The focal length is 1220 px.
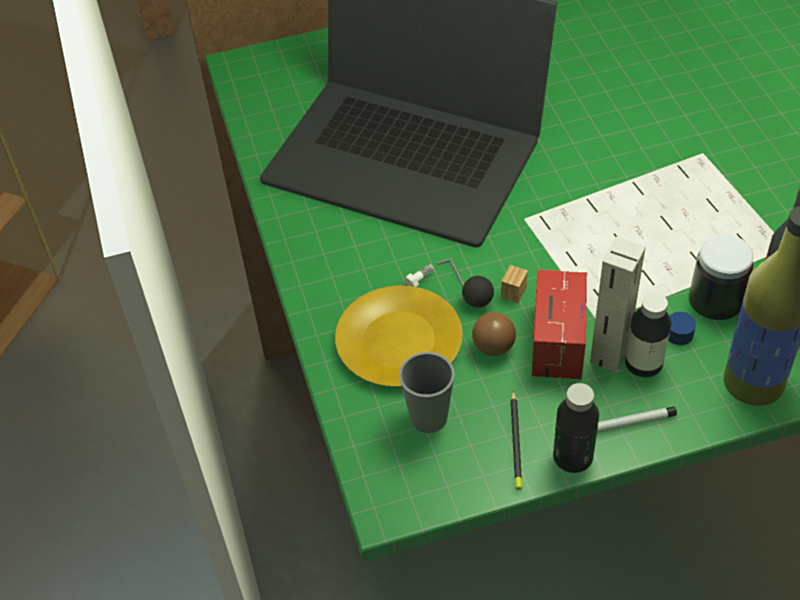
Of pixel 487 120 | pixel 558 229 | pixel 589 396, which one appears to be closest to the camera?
pixel 589 396

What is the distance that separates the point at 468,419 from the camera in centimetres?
151.7

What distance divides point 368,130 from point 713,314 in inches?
23.36

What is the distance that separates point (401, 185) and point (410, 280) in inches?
7.38

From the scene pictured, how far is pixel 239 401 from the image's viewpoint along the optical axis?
2570 mm

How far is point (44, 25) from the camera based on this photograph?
342.8 centimetres

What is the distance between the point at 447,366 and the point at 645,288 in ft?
1.109

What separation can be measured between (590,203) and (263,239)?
18.52 inches

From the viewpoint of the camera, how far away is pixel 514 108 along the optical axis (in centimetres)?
180.7

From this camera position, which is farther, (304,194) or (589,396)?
(304,194)

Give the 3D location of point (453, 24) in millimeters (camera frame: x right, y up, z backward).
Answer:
(78, 401, -1768)

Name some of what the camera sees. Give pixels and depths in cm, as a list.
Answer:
- plate (395, 331): 160.6 cm
- laptop (423, 112): 186.6 cm

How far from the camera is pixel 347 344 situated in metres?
1.586

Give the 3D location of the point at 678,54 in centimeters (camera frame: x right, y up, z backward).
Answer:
(44.5, 39.2, -194.3)

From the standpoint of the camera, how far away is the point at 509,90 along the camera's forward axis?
1.793 metres

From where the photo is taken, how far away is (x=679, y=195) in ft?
5.725

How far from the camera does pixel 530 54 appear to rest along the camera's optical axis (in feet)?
5.720

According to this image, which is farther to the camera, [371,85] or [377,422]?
[371,85]
